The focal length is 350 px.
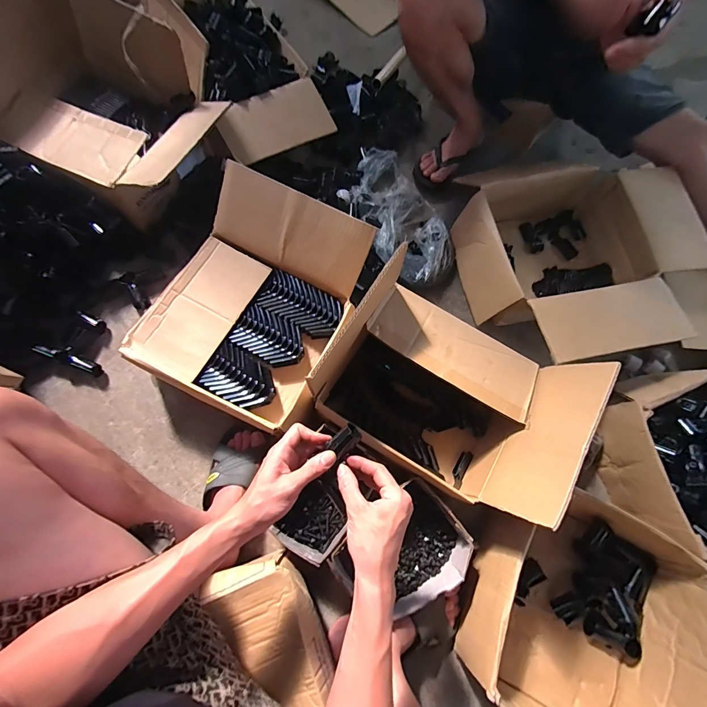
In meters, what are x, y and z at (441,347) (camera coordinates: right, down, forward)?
(0.153, -0.010, 0.614)

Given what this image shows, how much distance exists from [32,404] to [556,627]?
0.847 m

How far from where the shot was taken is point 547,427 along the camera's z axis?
1.762 feet

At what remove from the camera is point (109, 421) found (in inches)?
27.27

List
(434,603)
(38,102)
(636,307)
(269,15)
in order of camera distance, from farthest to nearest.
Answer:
1. (269,15)
2. (38,102)
3. (636,307)
4. (434,603)

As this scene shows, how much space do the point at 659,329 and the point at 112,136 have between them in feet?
3.758

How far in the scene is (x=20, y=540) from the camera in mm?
315

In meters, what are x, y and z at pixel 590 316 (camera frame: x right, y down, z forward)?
(0.442, -0.068, 0.653)

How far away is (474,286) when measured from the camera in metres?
0.786

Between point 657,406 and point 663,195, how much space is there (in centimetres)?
46.5

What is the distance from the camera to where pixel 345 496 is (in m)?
0.405

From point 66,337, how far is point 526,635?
3.359 ft

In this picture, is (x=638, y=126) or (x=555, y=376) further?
(x=638, y=126)

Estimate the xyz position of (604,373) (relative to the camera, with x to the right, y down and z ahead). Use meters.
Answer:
(0.367, 0.029, 0.514)

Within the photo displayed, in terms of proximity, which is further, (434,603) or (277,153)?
(277,153)

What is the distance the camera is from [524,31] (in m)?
0.740

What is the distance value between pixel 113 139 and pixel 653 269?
1.143 meters

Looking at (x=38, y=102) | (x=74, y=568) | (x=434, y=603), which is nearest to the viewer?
(x=74, y=568)

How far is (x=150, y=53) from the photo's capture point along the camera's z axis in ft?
2.384

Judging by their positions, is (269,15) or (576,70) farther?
(269,15)

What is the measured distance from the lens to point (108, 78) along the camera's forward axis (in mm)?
812

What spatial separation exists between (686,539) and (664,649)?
182 millimetres

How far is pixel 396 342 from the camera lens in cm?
60.2
